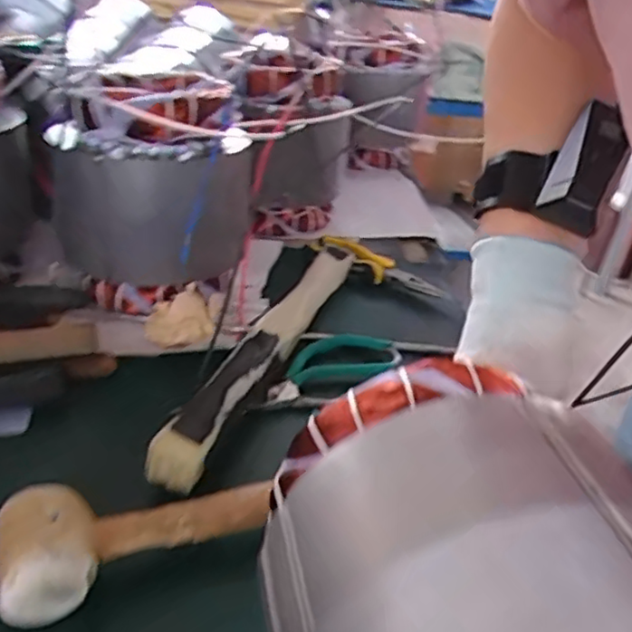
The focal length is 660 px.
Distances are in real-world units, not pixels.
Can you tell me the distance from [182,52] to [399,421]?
1304mm

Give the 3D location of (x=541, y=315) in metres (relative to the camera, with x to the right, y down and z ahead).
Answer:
(0.120, 0.000, 0.349)

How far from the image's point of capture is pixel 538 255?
0.35 meters

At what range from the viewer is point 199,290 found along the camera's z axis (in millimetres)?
528

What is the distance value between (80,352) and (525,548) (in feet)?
1.21

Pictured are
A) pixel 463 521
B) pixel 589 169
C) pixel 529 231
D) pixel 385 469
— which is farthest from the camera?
pixel 529 231

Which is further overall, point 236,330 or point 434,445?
point 236,330

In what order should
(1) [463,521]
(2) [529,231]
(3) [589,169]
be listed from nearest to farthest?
1. (1) [463,521]
2. (3) [589,169]
3. (2) [529,231]

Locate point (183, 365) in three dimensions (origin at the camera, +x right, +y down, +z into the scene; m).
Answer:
(-0.098, 0.036, 0.484)

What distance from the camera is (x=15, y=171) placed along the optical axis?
54.7cm

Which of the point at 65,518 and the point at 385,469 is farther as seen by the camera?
the point at 65,518

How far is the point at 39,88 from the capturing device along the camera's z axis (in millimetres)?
621

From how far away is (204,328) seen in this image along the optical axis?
0.51 metres

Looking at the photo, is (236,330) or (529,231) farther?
(236,330)

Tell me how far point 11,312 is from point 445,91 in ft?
5.19

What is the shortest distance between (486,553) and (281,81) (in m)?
0.58

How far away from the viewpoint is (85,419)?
17.44 inches

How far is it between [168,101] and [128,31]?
917mm

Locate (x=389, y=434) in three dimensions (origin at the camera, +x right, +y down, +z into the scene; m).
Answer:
(0.026, 0.041, 0.229)

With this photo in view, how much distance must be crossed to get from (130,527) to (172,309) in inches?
8.09

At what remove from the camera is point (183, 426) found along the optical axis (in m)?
0.38

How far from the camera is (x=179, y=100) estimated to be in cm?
46.9

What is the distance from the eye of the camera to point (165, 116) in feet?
1.49
